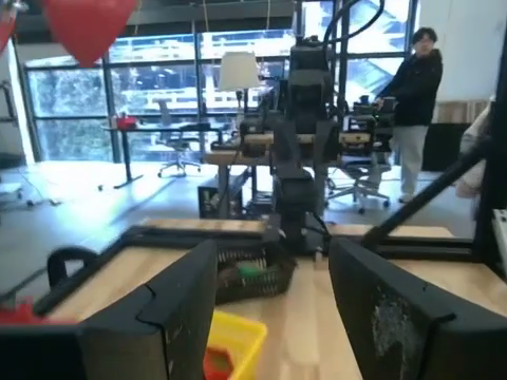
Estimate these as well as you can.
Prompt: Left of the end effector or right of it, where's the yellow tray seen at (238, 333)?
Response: Left

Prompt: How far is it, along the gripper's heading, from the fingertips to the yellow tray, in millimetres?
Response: 221 mm

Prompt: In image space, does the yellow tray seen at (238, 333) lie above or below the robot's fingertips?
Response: Below

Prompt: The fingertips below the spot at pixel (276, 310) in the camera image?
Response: No

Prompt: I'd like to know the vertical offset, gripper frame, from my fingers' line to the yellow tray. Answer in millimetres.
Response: 233 mm down

